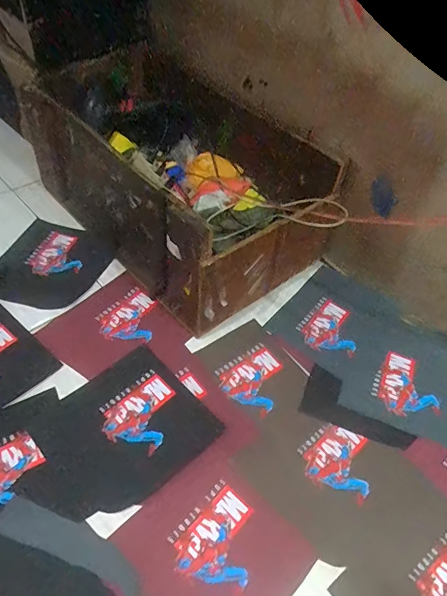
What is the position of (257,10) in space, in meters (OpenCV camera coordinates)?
(0.062, -0.530, 0.789)

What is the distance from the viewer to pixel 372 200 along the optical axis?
0.74 metres

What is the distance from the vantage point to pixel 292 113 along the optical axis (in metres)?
0.79

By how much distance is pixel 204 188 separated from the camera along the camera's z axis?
2.889 ft

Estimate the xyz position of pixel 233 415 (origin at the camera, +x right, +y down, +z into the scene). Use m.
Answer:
(0.016, 0.184, 0.671)

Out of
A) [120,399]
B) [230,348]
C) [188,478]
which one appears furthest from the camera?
[230,348]

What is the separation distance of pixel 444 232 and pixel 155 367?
51.7 centimetres

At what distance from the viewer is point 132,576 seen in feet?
1.70

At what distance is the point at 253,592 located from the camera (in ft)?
1.69

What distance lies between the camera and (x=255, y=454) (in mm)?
630

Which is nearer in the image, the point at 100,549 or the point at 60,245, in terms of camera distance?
the point at 100,549

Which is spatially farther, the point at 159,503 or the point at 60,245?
the point at 60,245

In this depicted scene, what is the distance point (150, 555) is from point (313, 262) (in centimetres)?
59.3

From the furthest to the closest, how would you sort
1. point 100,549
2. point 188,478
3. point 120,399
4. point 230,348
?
1. point 230,348
2. point 120,399
3. point 188,478
4. point 100,549

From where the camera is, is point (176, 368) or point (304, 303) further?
point (304, 303)

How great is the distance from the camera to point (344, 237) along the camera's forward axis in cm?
86.2

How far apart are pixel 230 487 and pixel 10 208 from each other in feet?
2.76

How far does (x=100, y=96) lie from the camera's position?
0.91 metres

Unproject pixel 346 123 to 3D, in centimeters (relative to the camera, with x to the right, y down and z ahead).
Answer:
(20.9, -29.6, 72.6)

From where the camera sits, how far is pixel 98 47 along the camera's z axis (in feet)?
2.80

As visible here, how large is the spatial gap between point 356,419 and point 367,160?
0.43m

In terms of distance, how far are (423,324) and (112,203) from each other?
62.8 centimetres

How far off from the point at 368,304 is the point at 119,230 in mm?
509
